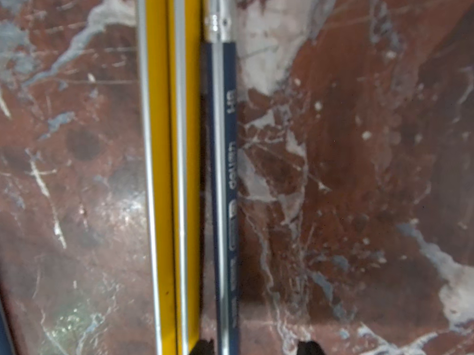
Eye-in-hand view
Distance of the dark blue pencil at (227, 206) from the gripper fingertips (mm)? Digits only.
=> 44
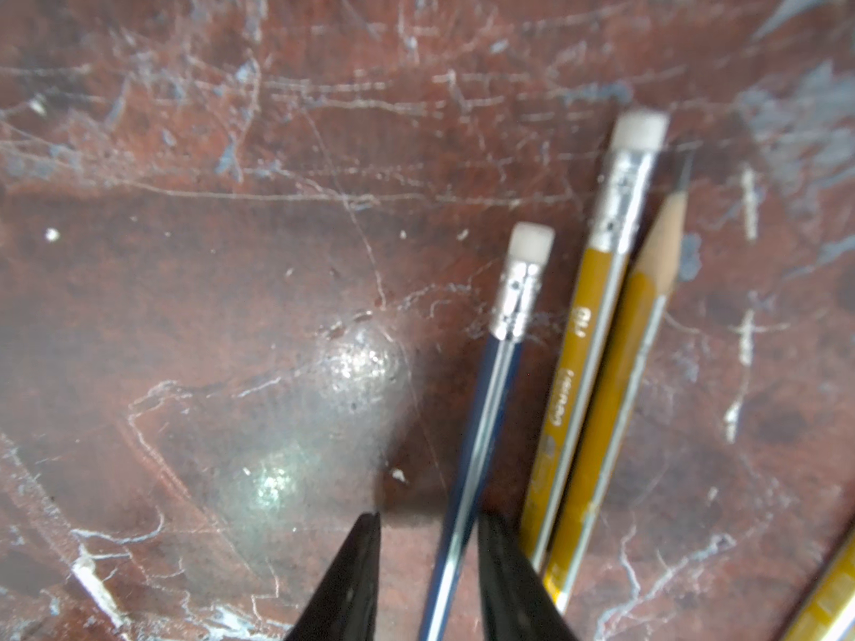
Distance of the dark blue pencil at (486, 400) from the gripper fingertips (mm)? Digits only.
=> 40
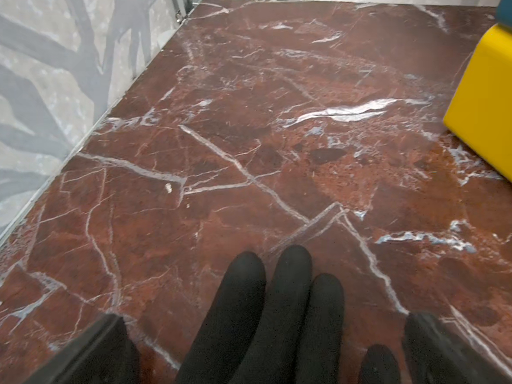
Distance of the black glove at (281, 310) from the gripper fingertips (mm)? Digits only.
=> 50
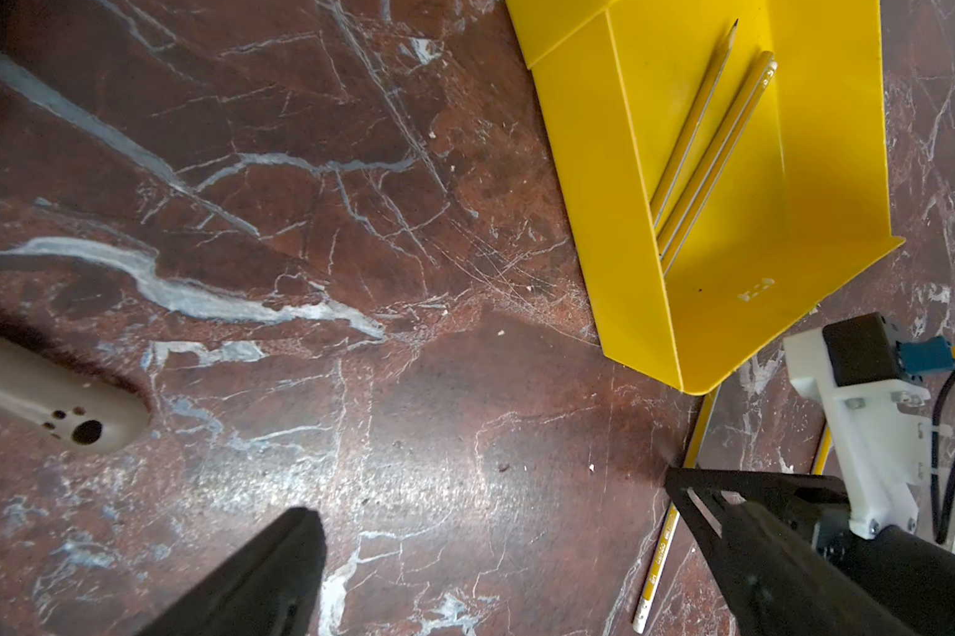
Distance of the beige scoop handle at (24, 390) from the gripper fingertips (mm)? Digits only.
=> 154
